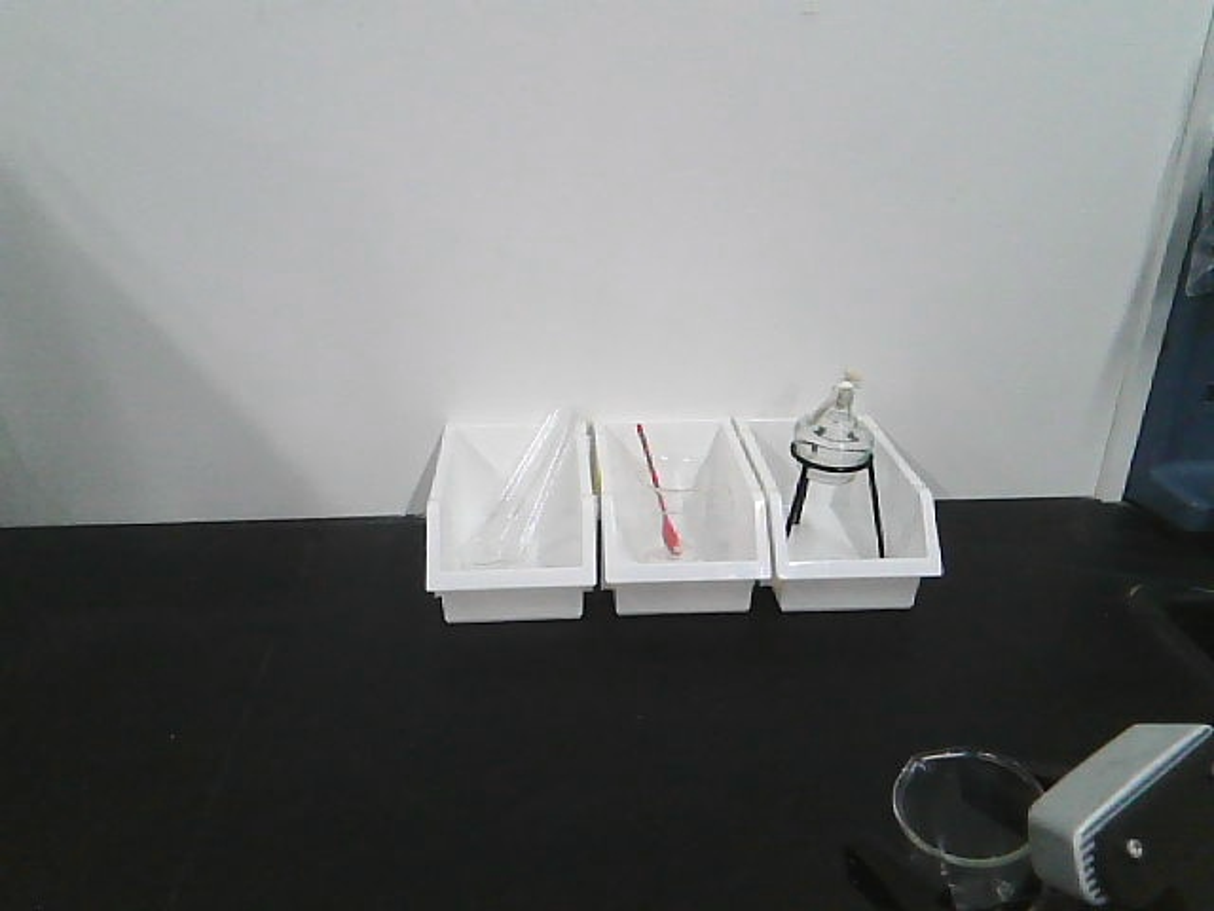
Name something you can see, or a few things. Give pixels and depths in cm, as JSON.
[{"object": "small beaker in bin", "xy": [680, 509], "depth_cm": 101.3}, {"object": "black metal tripod stand", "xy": [803, 469], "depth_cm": 103.6}, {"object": "glass alcohol lamp", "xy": [835, 424], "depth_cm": 90.4}, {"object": "red glass dropper", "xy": [670, 534], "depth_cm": 98.5}, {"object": "clear glass tubes", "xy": [505, 530], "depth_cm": 99.7}, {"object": "blue equipment at right", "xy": [1171, 473], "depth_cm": 105.8}]
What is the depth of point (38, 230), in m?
0.913
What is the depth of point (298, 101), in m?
0.890
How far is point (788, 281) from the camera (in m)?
0.982
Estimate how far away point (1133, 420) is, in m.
1.058
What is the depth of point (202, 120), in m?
0.889
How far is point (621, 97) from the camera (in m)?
0.901
